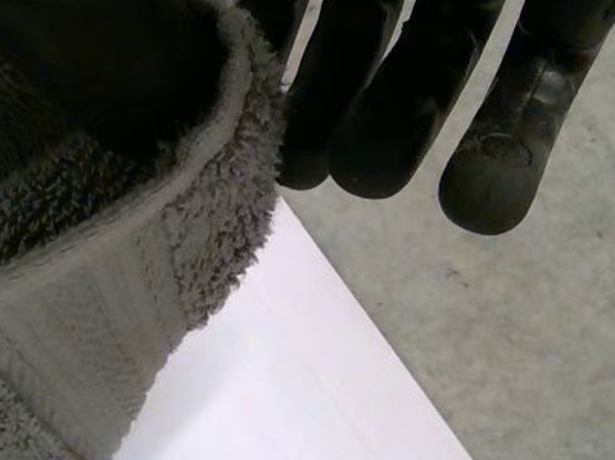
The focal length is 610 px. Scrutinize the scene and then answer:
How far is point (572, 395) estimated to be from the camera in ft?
2.076

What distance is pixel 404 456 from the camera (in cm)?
55.9

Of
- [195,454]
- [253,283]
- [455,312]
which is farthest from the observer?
[455,312]

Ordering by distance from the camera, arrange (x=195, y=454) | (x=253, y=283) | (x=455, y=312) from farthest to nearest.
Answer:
(x=455, y=312) → (x=253, y=283) → (x=195, y=454)

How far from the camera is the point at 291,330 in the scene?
0.538 m

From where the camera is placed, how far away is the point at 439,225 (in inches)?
25.12

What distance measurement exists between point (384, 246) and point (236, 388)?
290mm

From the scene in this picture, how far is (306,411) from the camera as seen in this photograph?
0.476 m

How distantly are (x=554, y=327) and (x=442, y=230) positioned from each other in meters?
0.152

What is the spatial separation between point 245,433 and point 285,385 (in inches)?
3.06

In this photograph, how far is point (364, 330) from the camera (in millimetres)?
657

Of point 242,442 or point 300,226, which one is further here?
point 300,226

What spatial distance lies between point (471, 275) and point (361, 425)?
0.208 m

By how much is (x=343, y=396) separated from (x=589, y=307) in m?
0.270

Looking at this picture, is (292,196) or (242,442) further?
(292,196)

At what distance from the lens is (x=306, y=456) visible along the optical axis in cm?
44.0

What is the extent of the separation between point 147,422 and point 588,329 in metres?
0.463

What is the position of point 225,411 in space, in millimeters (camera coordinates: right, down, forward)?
(-55, 122, 402)

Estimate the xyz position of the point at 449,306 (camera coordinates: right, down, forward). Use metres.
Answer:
(0.153, 0.083, 0.655)

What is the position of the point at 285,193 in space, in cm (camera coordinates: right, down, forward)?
(-2.6, -4.2, 69.1)

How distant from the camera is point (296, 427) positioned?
17.77 inches

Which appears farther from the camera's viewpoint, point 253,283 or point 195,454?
point 253,283

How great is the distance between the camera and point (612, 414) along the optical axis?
2.045 ft
